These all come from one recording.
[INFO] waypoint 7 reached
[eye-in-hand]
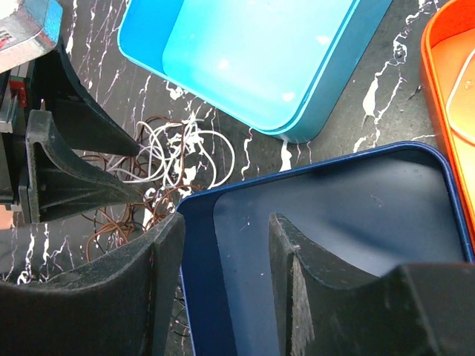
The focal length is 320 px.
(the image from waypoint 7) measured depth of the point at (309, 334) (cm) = 6
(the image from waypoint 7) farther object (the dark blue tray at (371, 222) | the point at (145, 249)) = dark blue tray at (371, 222)
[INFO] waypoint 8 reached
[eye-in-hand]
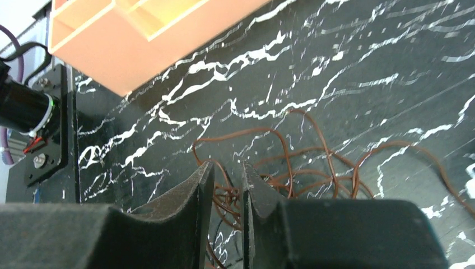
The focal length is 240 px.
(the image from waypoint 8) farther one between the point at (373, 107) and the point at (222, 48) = point at (222, 48)
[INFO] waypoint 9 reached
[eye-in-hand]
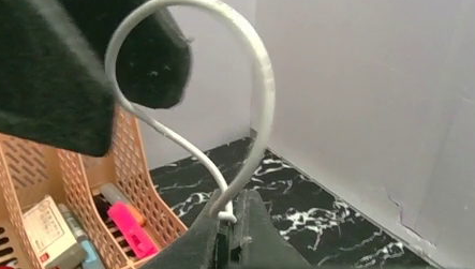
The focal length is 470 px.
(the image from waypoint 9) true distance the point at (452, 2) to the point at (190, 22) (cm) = 41
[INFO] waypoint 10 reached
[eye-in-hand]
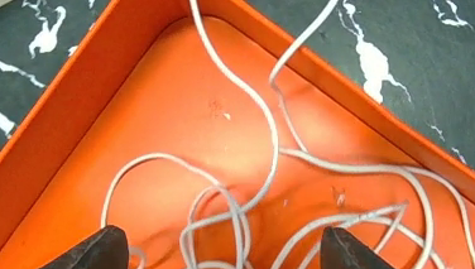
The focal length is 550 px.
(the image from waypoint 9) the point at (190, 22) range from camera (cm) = 78
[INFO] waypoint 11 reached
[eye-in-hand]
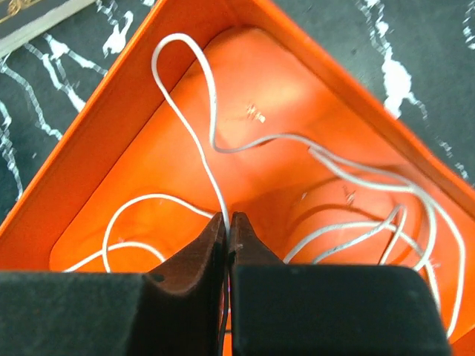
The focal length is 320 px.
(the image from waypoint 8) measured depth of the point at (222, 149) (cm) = 22
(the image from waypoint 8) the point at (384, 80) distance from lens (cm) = 19
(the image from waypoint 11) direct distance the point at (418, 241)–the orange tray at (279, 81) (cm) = 10
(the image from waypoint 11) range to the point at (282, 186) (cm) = 16
